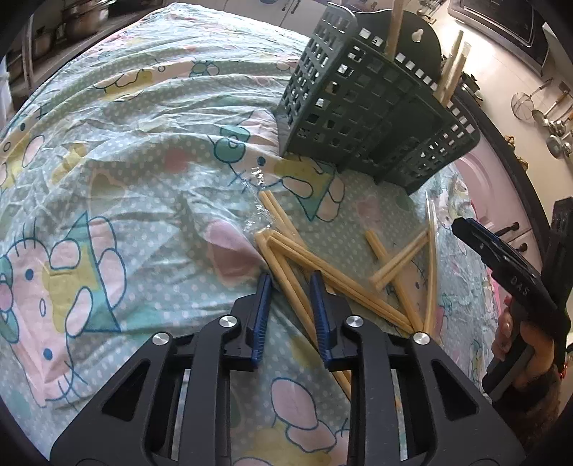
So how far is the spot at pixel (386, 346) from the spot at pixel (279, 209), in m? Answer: Roughly 0.102 metres.
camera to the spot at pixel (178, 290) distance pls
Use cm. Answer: Roughly 9.7 centimetres.
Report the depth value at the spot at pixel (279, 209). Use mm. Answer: Roughly 141 millimetres.
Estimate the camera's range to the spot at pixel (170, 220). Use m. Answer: Roughly 0.110 metres.
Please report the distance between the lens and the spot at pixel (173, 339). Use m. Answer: Roughly 0.065 metres.
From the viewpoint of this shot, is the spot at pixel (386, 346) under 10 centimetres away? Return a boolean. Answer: True
